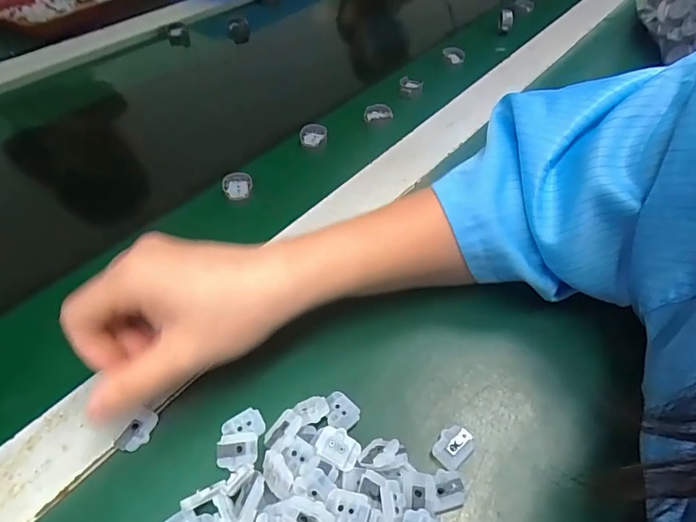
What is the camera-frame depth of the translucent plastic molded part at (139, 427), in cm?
24.3
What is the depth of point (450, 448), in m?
0.236
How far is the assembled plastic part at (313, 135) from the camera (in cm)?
45.2
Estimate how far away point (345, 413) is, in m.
0.248
